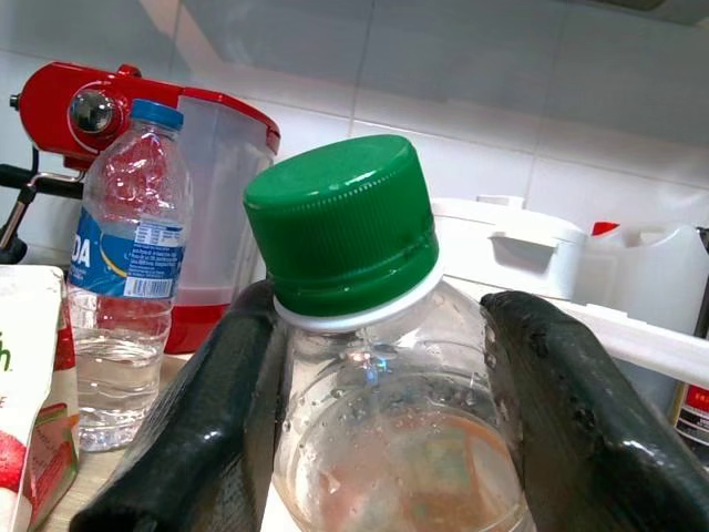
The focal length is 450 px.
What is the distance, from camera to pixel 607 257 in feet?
1.749

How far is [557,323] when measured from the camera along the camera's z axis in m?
0.072

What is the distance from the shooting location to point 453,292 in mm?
83

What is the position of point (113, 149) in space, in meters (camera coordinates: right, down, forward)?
(-0.137, -0.063, 0.250)

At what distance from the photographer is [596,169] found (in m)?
0.656

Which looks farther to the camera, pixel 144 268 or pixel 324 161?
pixel 144 268

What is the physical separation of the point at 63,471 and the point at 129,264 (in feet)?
0.336

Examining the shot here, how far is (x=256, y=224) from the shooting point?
0.068m

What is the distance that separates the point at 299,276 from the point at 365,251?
1.1cm

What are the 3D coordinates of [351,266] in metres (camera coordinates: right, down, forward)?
(-0.001, 0.001, 0.065)

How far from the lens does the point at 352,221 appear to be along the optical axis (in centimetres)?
6.2

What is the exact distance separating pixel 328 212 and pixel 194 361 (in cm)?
3.0

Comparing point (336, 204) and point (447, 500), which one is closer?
point (336, 204)

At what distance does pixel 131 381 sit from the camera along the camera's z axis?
0.254m

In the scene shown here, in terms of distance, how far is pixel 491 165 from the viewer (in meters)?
0.645

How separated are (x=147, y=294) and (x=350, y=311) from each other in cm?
21.6

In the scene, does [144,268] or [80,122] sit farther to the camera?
[80,122]
